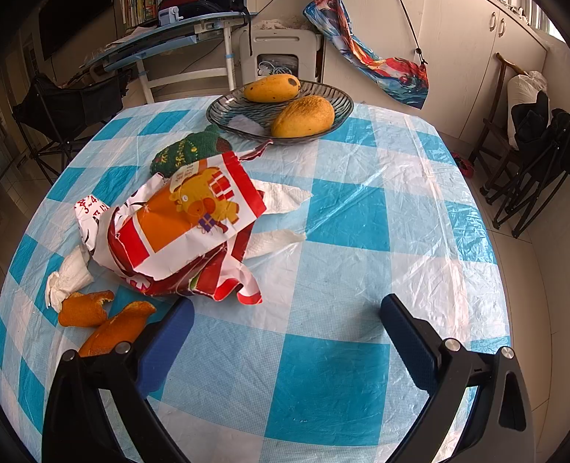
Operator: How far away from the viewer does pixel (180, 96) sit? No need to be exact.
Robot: Approximately 118 centimetres.
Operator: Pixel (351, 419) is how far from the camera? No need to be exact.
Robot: About 8 centimetres from the camera.
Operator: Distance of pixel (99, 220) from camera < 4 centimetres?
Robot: no
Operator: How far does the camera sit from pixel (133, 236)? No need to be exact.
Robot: I'd estimate 9 centimetres.
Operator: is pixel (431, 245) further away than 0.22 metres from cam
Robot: no
